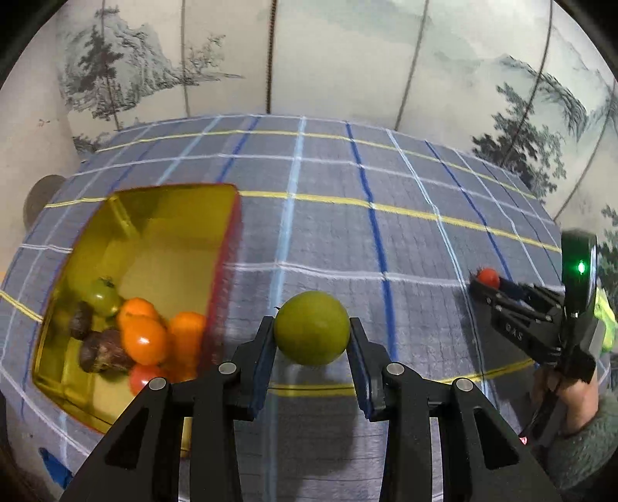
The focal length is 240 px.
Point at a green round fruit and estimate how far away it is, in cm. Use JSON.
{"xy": [311, 328], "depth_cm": 9.8}
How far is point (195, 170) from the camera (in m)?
0.317
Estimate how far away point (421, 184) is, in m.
0.353
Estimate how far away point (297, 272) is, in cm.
21.7
